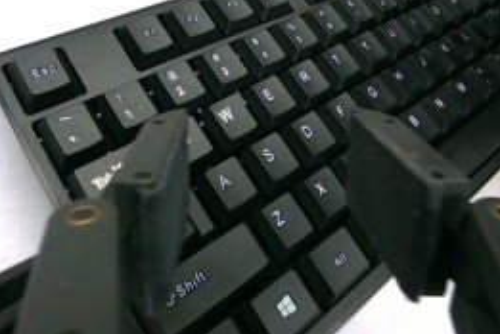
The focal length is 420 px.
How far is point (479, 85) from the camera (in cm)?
19.0
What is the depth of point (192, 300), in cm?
11.4
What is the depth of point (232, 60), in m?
0.151
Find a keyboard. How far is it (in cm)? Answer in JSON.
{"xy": [349, 31], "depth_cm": 18.1}
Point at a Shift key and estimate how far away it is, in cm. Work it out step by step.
Location: (211, 279)
Edges: (155, 317), (259, 248)
Size in pixels = √((259 − 155)² + (317 − 248)²) = 125 px
Real size ≈ 3.5 cm
Depth = focal length × real size / size in pixels = 420 × 3.5 / 125 = 11.8 cm
